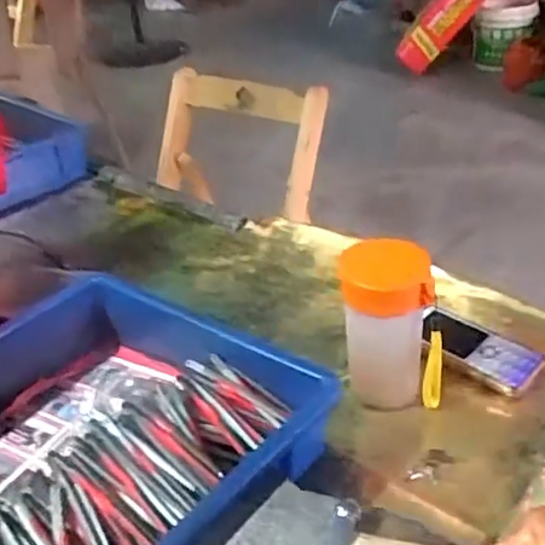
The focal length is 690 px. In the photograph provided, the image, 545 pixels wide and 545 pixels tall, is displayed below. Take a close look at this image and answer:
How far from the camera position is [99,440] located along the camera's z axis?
47.6 centimetres

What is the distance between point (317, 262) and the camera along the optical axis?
30.09 inches

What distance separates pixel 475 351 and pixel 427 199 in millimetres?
1395

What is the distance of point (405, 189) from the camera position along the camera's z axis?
195.1cm

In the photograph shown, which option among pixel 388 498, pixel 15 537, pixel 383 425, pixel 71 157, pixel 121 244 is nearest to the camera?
pixel 15 537

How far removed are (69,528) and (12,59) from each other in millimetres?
2078

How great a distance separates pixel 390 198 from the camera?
1.968m

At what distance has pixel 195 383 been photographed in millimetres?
539

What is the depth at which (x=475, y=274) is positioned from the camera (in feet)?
5.757

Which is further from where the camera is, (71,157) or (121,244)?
(71,157)

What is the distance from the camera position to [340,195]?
1.993 meters

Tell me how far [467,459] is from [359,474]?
8.6 cm

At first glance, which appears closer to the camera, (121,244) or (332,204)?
(121,244)

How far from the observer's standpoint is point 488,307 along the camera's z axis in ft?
2.168

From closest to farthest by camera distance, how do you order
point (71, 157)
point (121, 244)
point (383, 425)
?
1. point (383, 425)
2. point (121, 244)
3. point (71, 157)

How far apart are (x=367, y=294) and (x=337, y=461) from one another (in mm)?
141

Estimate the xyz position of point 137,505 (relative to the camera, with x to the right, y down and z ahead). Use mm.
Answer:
(-88, 151, 446)

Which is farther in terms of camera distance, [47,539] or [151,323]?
[151,323]

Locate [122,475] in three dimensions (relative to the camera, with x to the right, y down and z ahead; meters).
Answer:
(-0.099, 0.135, 0.459)

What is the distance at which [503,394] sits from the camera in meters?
0.569

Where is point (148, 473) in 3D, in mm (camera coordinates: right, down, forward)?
(-83, 135, 463)

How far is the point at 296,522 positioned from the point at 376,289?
0.574ft

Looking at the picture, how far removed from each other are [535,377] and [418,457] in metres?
0.127
